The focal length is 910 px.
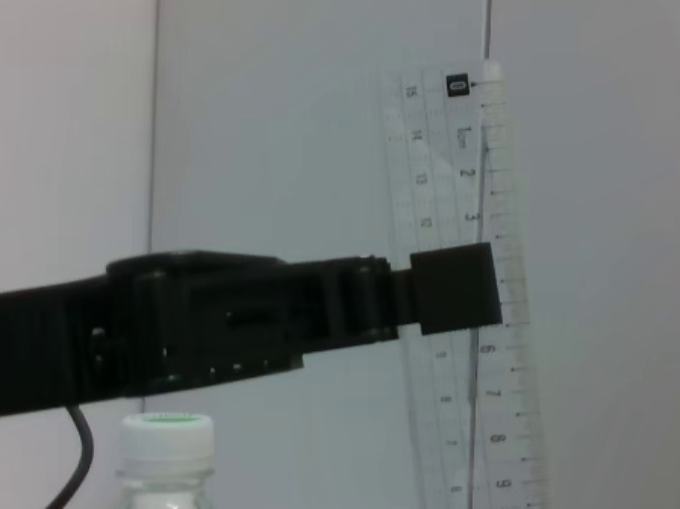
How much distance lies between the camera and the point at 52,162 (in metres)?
0.80

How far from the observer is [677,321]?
0.45 metres

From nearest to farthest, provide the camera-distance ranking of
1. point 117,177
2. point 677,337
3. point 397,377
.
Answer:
point 677,337, point 397,377, point 117,177

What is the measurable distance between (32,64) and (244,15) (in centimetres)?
18.1

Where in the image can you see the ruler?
(483,364)

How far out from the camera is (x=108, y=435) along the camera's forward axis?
2.780ft

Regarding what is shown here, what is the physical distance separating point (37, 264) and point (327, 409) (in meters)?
0.30

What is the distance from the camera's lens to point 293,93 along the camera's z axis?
2.278ft

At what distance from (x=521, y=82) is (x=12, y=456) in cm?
53.1

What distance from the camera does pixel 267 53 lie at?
0.72m

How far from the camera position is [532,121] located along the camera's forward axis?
0.52 metres

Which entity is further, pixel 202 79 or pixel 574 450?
pixel 202 79

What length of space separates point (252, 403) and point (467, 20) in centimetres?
33.9

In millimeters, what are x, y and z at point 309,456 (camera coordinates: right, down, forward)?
(-22, 147, 664)

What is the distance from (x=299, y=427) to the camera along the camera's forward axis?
2.213 feet

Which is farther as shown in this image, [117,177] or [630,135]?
[117,177]

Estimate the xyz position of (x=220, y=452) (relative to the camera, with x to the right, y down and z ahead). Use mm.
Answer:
(-98, 162, 754)

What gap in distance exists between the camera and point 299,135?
0.69 meters
